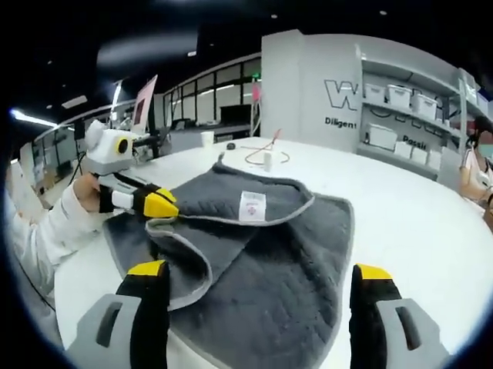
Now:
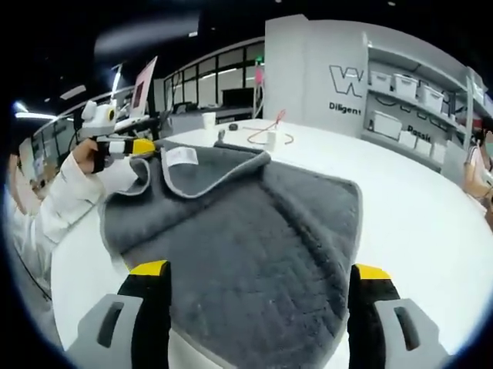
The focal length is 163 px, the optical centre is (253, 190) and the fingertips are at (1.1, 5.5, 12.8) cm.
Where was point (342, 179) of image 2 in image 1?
[335, 197]
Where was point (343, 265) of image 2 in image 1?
[334, 279]
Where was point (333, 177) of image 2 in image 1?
[326, 196]
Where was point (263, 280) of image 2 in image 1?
[259, 293]
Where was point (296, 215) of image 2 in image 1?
[289, 234]
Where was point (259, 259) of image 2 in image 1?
[255, 275]
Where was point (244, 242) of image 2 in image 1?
[241, 260]
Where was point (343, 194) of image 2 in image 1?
[335, 211]
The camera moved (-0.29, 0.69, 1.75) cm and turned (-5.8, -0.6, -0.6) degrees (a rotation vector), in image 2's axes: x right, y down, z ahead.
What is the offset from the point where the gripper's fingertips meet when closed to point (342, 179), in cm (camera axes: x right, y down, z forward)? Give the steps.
In image 1: (335, 197)
Lens distortion: too large to triangulate
Depth by eye ≈ 28.1 cm
Right of the camera ≈ 17.0 cm
Down from the camera ≈ -2.2 cm
Offset = (right, down, depth) - fingertips = (17.0, -2.2, 28.1) - (1.1, 5.5, 12.8) = (15.9, -7.7, 15.3) cm
Would the fingertips close on that exact spot? no
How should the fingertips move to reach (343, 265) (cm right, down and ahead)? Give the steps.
In image 1: (334, 279)
Lens distortion: too large to triangulate
Depth by eye ≈ 13.9 cm
Right of the camera ≈ 9.4 cm
Down from the camera ≈ 7.8 cm
Offset = (right, down, depth) - fingertips = (9.4, 7.8, 13.9) - (1.1, 5.5, 12.8) = (8.3, 2.3, 1.1) cm
Would the fingertips close on that exact spot? no
